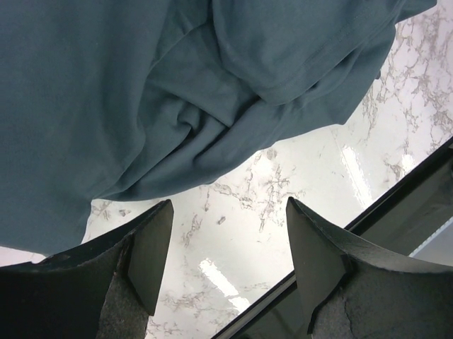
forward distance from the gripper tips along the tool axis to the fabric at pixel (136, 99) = 10 cm
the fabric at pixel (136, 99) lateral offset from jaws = Left 7 cm
